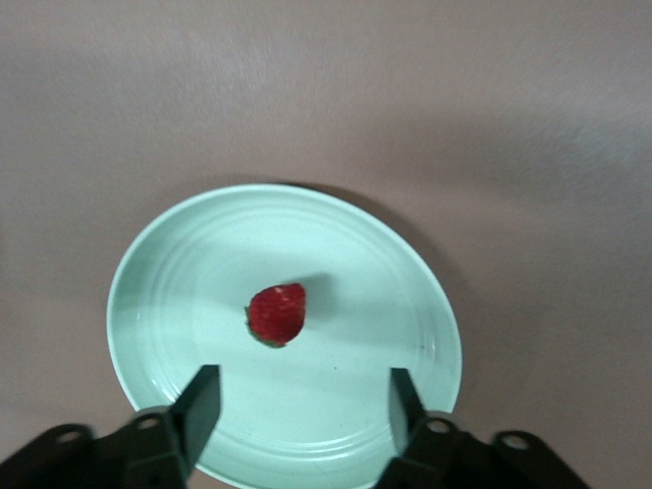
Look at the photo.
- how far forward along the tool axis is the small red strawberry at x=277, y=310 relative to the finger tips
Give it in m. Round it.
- 0.03 meters or so.
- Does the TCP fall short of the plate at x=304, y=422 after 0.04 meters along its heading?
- Yes.
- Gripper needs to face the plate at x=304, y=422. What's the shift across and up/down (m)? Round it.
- The move is 0.01 meters left and 0.06 meters down.
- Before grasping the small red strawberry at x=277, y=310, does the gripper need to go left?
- Yes.
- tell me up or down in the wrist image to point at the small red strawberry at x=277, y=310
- It's up.
